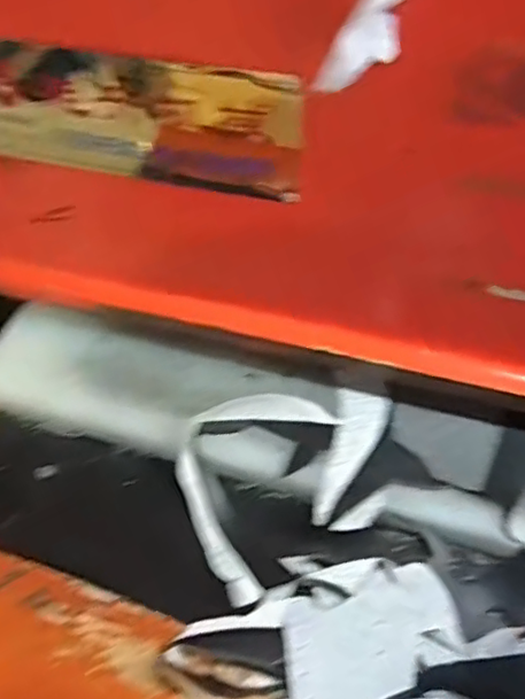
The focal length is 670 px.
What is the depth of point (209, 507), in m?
0.572
